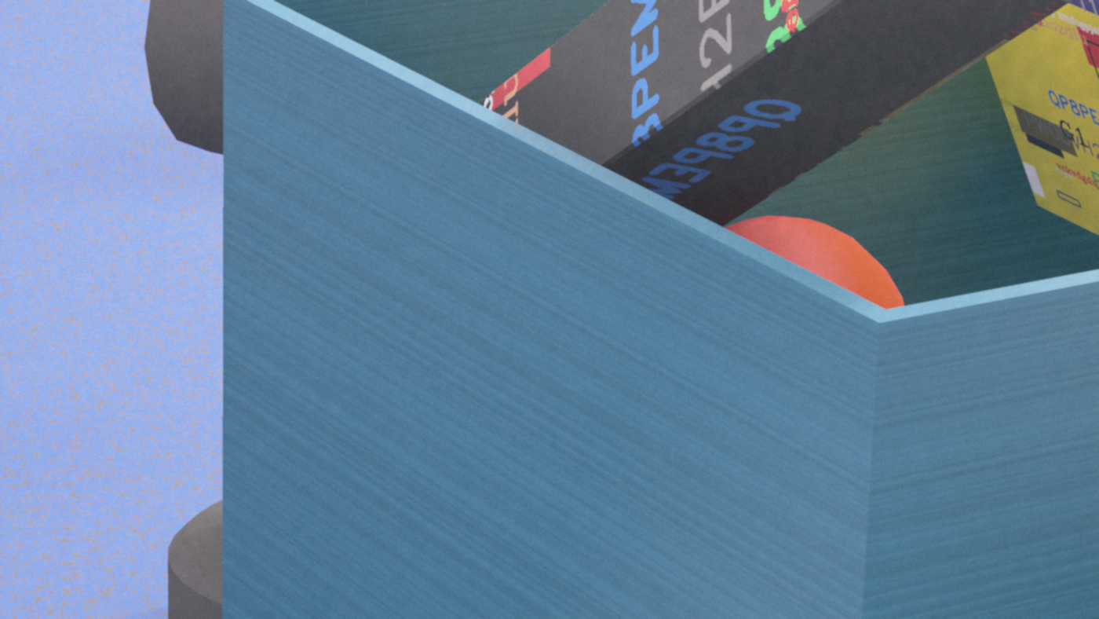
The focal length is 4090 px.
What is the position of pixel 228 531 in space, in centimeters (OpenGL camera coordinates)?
(-7.9, -5.4, -99.9)

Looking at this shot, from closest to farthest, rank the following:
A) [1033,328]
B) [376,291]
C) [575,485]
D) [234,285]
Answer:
[1033,328]
[575,485]
[376,291]
[234,285]

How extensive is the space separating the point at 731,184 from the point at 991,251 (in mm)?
212

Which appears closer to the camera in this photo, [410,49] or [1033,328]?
[1033,328]

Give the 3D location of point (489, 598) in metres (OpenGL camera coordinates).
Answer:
(-0.013, -0.063, -0.892)

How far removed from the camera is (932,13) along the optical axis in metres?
0.82

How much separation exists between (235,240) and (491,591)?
0.13m

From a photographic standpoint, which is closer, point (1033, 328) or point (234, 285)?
point (1033, 328)

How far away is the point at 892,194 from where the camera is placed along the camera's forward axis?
1076 mm

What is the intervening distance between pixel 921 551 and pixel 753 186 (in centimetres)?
15.4

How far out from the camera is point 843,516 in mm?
769

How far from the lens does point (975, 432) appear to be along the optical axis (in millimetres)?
770

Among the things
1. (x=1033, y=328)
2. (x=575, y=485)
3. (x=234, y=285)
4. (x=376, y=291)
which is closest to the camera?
(x=1033, y=328)

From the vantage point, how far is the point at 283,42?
36.79 inches

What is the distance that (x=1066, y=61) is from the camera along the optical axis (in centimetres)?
101.3

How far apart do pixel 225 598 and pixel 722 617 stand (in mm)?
227

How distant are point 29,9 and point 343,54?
867 mm

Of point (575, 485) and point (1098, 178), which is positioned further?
point (1098, 178)

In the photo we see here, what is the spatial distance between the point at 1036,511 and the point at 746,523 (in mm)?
57

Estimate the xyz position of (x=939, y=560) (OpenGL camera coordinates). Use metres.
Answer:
(0.074, -0.048, -0.775)

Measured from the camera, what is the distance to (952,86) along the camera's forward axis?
107.6 centimetres

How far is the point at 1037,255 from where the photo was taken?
1109 millimetres

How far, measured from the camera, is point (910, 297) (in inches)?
42.91
